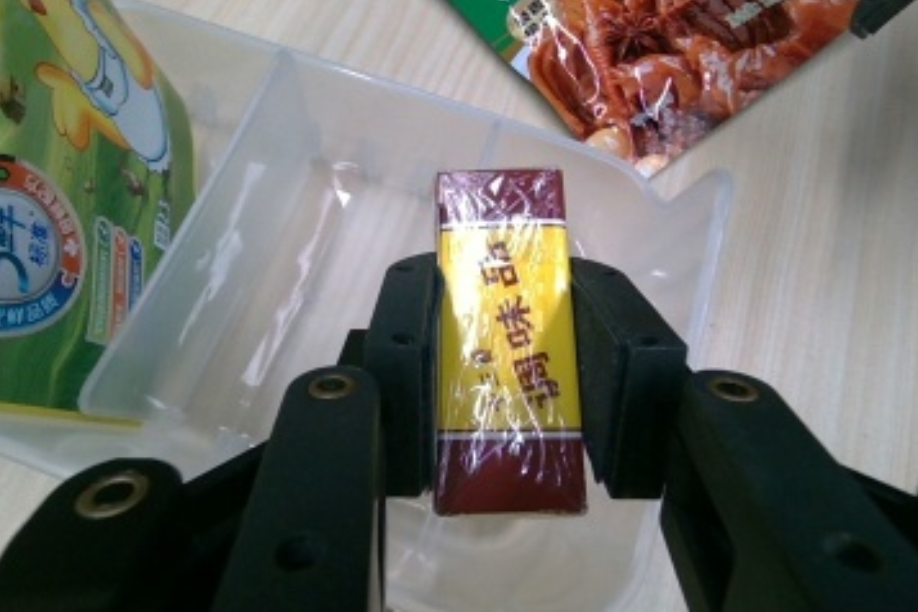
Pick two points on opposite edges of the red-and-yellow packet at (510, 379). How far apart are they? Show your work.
Real size: about 6.8 cm
Opposite edges: (510, 171), (510, 510)
Size in the image = 510 - 171 = 339 px
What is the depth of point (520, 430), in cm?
9.8
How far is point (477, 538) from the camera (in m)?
0.20
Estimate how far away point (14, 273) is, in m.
0.13
